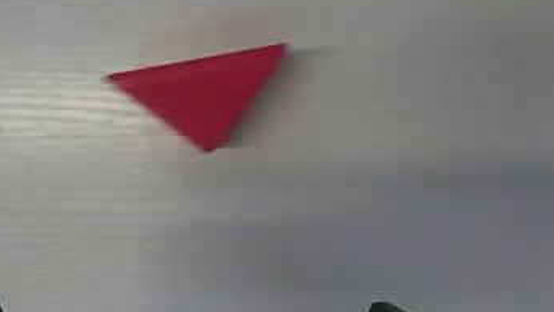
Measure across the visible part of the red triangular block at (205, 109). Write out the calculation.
True span ≈ 2.9 cm
Endpoints: (196, 59), (213, 150)
Span in the image = sqrt((213 - 196)^2 + (150 - 59)^2) = 93 px
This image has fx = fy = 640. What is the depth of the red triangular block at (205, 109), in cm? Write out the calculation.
Depth = focal length * true span / span in the image = 640 * 2.9 / 93 = 20.0 cm
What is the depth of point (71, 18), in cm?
22.9
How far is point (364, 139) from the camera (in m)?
0.224
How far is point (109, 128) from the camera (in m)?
0.235
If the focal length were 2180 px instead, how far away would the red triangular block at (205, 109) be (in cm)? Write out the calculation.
Depth = focal length * true span / span in the image = 2180 * 2.9 / 93 = 68.0 cm
